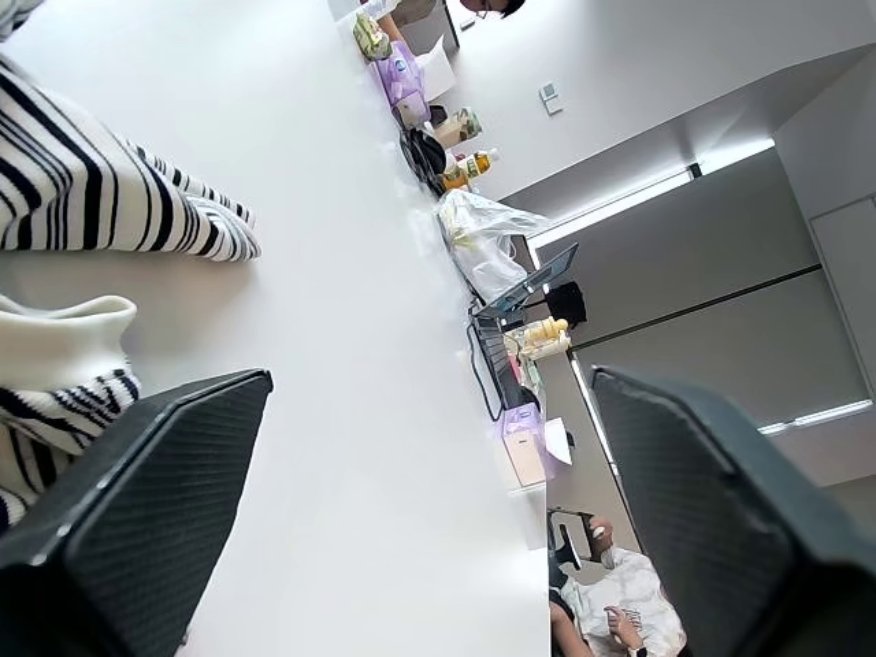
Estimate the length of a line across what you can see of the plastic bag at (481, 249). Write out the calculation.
Actual size: about 17.7 cm
Endpoints: (471, 283), (497, 202)
Size in the image = sqrt((497 - 471)^2 + (283 - 202)^2) = 85 px
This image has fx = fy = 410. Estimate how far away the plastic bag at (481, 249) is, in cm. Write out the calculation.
Depth = focal length * actual size / size in the image = 410 * 17.7 / 85 = 85.4 cm
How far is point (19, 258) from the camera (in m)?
0.12
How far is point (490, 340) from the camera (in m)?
0.91
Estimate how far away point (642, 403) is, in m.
0.08
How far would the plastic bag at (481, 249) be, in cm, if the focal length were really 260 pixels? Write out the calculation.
Depth = focal length * actual size / size in the image = 260 * 17.7 / 85 = 54.1 cm
